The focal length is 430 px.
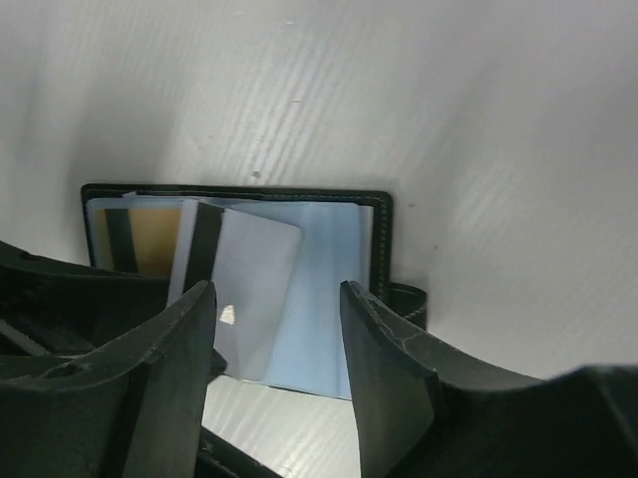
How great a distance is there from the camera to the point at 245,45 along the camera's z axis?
0.180m

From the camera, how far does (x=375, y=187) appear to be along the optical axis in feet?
0.609

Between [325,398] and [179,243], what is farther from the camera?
[325,398]

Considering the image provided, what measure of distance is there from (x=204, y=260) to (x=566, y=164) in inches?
5.98

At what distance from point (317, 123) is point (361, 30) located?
1.55 inches

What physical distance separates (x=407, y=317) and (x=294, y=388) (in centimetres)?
7.3

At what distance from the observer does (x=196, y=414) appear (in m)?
0.113

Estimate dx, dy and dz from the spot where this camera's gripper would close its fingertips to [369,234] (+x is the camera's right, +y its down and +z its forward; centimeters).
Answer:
(3.6, -1.9, 3.7)

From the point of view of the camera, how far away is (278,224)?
192 mm

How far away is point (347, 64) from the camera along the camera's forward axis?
0.571 ft

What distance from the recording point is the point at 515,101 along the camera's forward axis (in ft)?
0.544

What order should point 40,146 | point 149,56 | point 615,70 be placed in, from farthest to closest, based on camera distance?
point 40,146 > point 149,56 > point 615,70

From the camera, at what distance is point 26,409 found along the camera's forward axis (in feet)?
0.137

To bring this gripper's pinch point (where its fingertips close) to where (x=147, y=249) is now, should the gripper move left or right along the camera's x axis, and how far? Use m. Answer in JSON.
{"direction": "left", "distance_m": 0.071}

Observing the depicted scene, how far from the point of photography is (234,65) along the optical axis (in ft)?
0.601

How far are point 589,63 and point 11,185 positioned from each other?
0.278 meters

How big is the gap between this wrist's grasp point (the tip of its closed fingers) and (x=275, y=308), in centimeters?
6.3

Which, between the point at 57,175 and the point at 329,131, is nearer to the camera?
the point at 329,131

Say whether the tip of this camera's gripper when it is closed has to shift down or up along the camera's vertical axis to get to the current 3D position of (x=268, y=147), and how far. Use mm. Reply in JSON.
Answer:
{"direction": "up", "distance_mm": 58}

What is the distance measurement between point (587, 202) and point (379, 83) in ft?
0.298

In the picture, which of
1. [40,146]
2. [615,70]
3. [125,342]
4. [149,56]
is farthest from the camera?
[40,146]

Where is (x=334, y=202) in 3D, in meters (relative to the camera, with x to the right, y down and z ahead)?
(0.006, -0.015, 0.184)

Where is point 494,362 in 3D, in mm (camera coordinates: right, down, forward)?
(77, 55, 197)

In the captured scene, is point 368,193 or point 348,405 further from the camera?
point 348,405

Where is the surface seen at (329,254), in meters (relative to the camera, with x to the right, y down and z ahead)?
(0.004, 0.007, 0.192)

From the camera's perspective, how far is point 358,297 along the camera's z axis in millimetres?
124

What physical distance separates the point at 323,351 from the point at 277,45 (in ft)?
0.464
